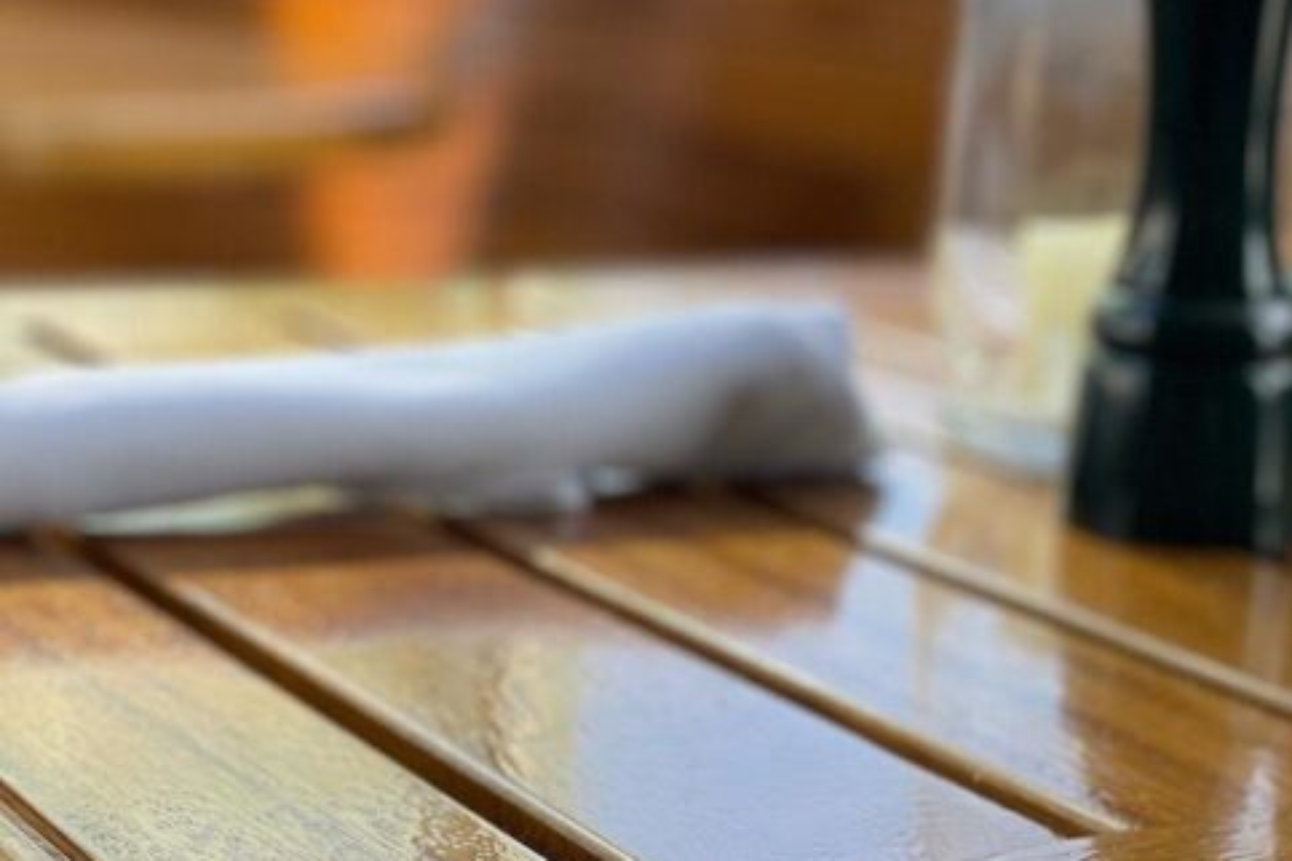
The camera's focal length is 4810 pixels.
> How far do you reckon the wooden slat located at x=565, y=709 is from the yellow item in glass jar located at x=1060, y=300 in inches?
11.7
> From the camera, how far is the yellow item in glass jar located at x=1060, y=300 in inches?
47.4
